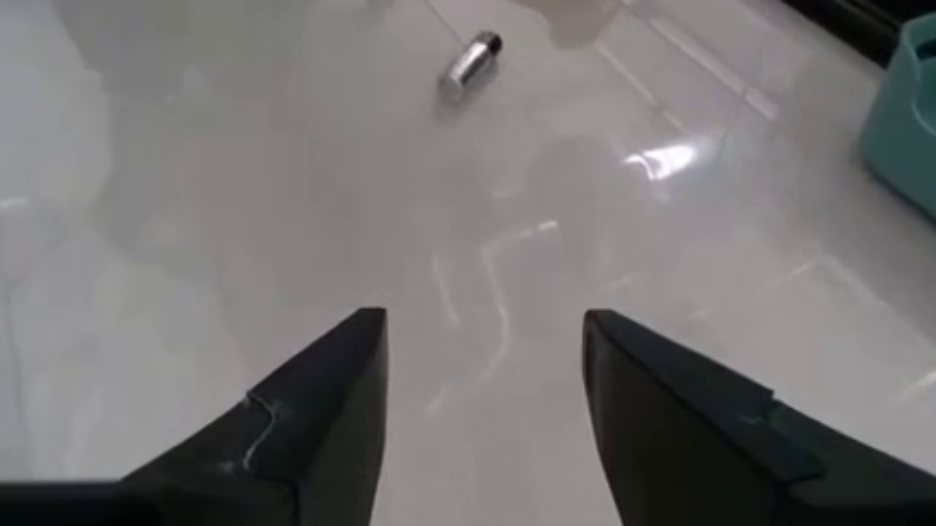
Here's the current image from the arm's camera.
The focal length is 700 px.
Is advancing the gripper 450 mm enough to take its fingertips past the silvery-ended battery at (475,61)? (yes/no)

Yes

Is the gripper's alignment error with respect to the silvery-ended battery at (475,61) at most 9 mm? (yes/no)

No

